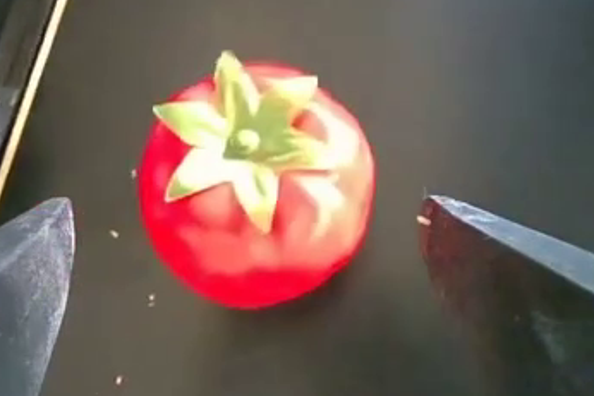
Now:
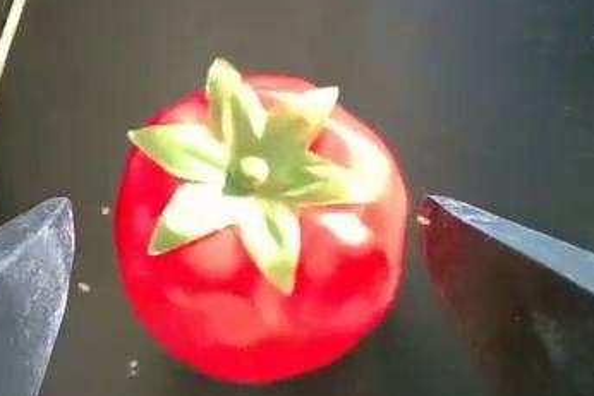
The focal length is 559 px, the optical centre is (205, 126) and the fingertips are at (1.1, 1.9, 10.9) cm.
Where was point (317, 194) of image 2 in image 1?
[294, 160]
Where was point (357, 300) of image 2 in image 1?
[326, 244]
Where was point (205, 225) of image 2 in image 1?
[208, 180]
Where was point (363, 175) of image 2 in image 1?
[332, 148]
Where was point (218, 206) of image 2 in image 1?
[219, 166]
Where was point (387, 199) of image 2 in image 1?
[352, 169]
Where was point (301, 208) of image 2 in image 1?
[281, 171]
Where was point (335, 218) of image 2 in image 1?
[308, 180]
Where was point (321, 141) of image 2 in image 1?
[303, 119]
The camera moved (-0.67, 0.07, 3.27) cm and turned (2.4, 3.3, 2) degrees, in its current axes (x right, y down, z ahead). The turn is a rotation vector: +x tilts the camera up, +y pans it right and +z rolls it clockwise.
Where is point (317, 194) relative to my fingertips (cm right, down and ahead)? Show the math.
Match in image 1: (294, 160)
Lens distortion: small
Corrected for the turn = (294, 160) rotated by (-2.4, -3.3, -2) degrees = (263, 181)
Shift in x = 263 - 317 = -54 px
Pixels from centre = 263 - 205 = 58 px
Depth = (focal length × move right - pixels from centre × move ahead) / shift = (559 × (-0.67) - 58 × 3.27) / (-54) = (-374.53 - 189.66) / (-54) = -564.19 / (-54) = 10.4 cm
Right of the camera = (x - centre x) × depth / focal length = (317 - 205) × 10.4 / 559 = 2.1 cm
Down from the camera = (y - centre y) × depth / focal length = (194 - 126) × 10.4 / 559 = 1.3 cm
Offset = (right, down, depth) - fingertips = (2.1, 1.3, 10.4) - (1.1, 1.9, 10.9) = (1.0, -0.6, -0.5) cm
Is that point where the fingertips would close? yes
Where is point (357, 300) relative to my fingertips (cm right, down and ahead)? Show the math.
Match in image 1: (326, 244)
Lens distortion: small
Corrected for the turn = (326, 244) rotated by (-2.4, -3.3, -2) degrees = (298, 264)
Shift in x = 298 - 357 = -59 px
Pixels from centre = 298 - 205 = 93 px
Depth = (focal length × move right - pixels from centre × move ahead) / shift = (559 × (-0.67) - 93 × 3.27) / (-59) = (-374.53 - 304.11) / (-59) = -678.64 / (-59) = 11.5 cm
Right of the camera = (x - centre x) × depth / focal length = (357 - 205) × 11.5 / 559 = 3.1 cm
Down from the camera = (y - centre y) × depth / focal length = (300 - 126) × 11.5 / 559 = 3.6 cm
Offset = (right, down, depth) - fingertips = (3.1, 3.6, 11.5) - (1.1, 1.9, 10.9) = (2.0, 1.7, 0.6) cm
Is that point where the fingertips would close? no
